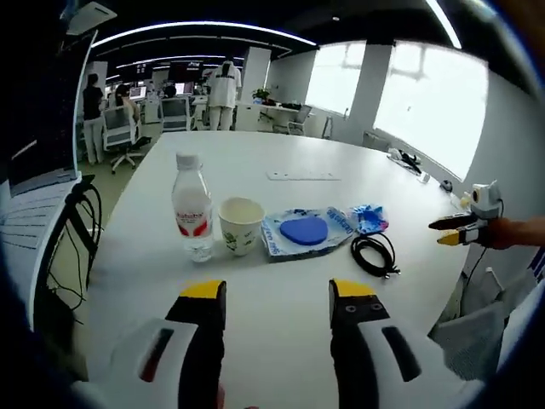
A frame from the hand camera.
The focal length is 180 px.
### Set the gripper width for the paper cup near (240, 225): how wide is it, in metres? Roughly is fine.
The paper cup near (240, 225): about 0.06 metres.

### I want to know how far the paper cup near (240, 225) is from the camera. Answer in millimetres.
The camera is 250 millimetres from the paper cup near (240, 225).

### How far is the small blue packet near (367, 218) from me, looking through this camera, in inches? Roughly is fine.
Maybe 18 inches.

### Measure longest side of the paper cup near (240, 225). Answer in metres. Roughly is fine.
I'd put the paper cup near (240, 225) at 0.10 metres.

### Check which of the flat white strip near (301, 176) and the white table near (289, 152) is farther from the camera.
The more distant is the white table.

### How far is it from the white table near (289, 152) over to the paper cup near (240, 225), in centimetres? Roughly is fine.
Somewhere around 62 centimetres.

